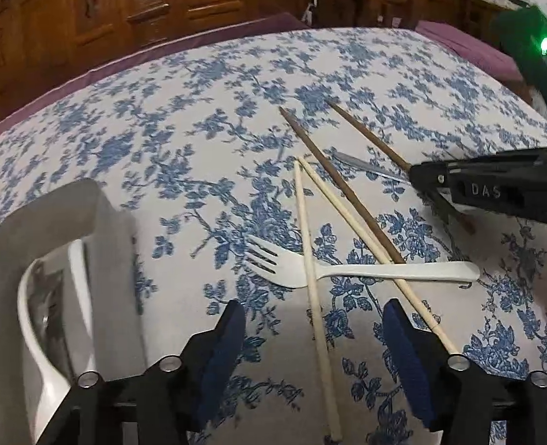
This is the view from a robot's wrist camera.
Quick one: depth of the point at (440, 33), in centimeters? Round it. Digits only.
83
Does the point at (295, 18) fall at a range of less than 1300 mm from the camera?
Yes
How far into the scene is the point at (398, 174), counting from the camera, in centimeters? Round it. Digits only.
23
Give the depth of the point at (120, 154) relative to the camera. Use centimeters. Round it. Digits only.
28
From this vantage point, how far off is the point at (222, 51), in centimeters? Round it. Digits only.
43
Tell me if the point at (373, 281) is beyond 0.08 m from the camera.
Yes
